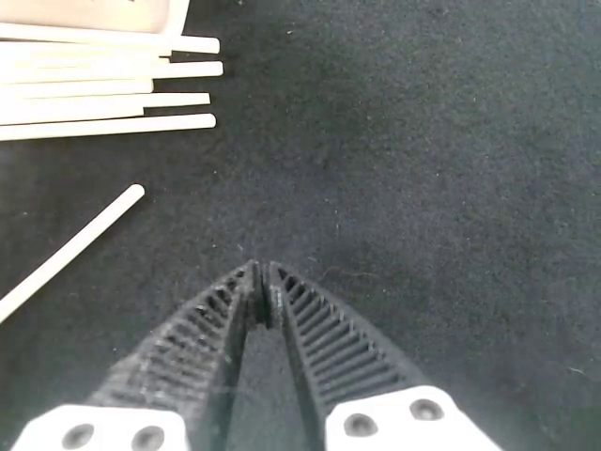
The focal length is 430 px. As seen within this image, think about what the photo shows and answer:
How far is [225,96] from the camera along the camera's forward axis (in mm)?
190

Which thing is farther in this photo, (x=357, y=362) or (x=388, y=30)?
(x=388, y=30)

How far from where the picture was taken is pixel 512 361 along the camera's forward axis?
6.59 inches

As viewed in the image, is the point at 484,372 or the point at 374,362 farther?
the point at 484,372

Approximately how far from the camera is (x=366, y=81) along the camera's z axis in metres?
0.197

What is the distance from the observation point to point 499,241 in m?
0.181

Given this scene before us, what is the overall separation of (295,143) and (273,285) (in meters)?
0.081

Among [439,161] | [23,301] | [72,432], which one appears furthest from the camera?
[439,161]

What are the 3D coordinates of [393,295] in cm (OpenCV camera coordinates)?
(3.9, 3.1, 17.1)

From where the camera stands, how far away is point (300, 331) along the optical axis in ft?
0.343

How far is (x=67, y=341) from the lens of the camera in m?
0.157

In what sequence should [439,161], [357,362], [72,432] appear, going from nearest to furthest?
[72,432] → [357,362] → [439,161]

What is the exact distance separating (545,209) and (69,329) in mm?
199

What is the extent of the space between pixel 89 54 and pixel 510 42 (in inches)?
7.63

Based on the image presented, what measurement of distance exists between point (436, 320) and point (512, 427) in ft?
0.153

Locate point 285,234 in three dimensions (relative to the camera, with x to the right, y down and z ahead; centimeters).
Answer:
(-0.4, 0.6, 17.4)

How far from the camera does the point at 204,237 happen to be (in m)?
0.171

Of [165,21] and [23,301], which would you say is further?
[165,21]

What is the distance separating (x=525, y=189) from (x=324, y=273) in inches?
3.83

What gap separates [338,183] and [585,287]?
111 millimetres

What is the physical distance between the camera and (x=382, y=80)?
19.8 centimetres

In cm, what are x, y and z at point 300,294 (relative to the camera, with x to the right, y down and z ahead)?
(0.2, 2.1, 12.1)

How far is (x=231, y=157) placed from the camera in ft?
0.596
